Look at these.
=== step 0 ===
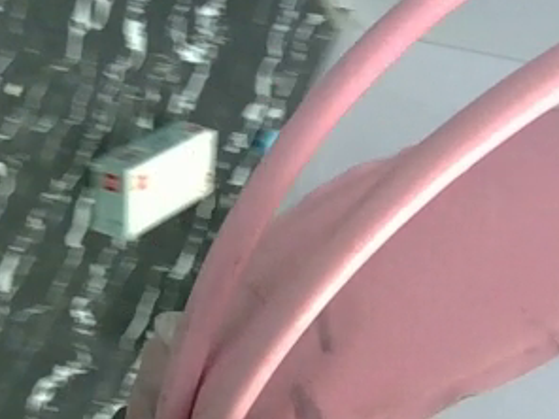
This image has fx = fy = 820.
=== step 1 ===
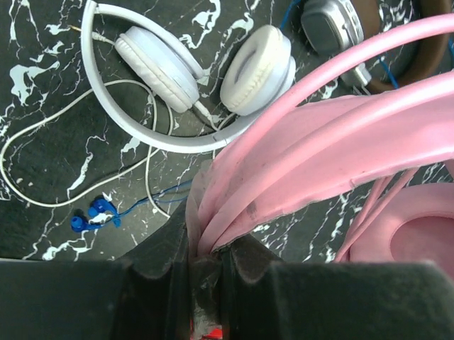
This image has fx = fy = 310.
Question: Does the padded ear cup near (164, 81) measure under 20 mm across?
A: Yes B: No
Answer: B

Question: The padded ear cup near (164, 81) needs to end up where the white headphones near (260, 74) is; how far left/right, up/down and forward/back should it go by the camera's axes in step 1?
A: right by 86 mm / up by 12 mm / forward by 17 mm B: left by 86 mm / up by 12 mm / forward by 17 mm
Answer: A

